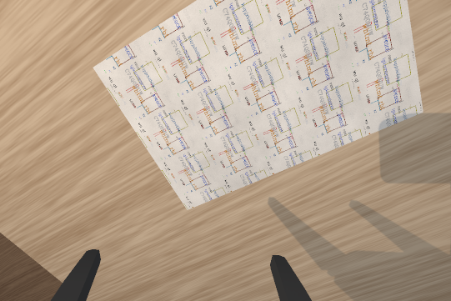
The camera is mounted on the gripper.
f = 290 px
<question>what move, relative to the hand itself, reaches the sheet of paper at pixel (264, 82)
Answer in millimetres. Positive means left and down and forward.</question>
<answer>[-79, -23, 235]</answer>
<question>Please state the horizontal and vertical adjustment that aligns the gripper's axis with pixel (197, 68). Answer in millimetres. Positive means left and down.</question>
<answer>[-7, -36]</answer>
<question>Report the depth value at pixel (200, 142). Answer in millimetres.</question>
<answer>347</answer>
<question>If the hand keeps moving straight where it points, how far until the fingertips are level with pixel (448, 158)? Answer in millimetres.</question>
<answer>225</answer>
